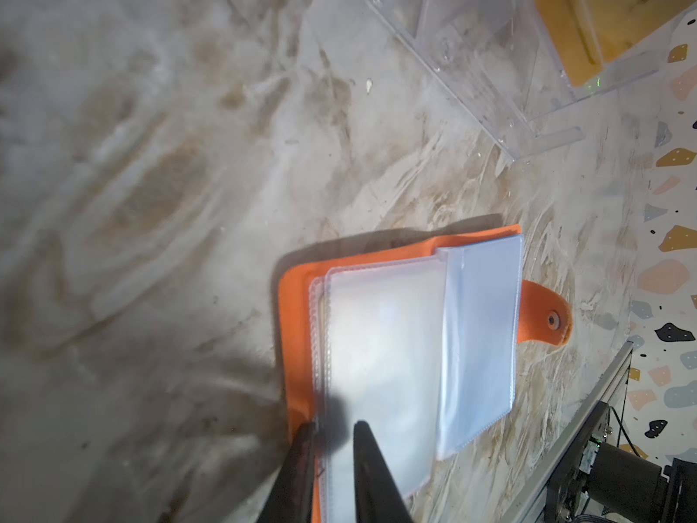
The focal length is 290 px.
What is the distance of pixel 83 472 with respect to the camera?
0.06m

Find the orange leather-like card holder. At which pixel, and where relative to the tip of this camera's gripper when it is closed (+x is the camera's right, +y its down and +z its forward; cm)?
(293, 325), offset (-1.1, -3.7, -0.6)

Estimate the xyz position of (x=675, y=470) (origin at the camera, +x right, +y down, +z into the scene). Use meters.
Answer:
(0.331, 0.198, 0.307)

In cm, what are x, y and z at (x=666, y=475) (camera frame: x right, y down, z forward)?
(33.8, 21.3, 32.1)

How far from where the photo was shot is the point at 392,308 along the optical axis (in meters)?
0.10

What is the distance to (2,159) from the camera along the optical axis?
49mm

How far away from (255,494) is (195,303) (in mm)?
61

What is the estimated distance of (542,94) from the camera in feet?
0.63

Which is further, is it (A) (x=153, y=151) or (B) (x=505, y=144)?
(B) (x=505, y=144)

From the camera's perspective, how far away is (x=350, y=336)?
92mm

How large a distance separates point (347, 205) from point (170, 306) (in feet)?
0.20

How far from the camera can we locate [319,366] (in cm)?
8.8

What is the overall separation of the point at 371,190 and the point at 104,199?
77 millimetres

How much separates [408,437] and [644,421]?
0.73 meters

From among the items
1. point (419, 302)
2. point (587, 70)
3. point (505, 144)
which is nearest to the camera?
point (419, 302)

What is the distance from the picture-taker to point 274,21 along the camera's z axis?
7.9 cm

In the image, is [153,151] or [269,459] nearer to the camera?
[153,151]

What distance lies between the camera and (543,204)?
214 millimetres
